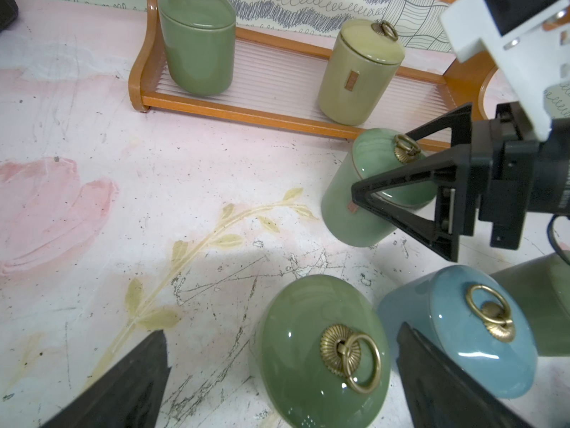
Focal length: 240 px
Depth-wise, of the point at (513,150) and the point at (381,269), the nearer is the point at (513,150).
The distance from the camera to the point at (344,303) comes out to 0.137 meters.
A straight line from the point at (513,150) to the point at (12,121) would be 0.407 meters long.
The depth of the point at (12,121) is 0.233 meters.
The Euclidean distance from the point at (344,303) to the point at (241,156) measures 0.197 meters.
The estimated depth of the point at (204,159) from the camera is 0.264 meters.
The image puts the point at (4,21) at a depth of 0.276 meters.
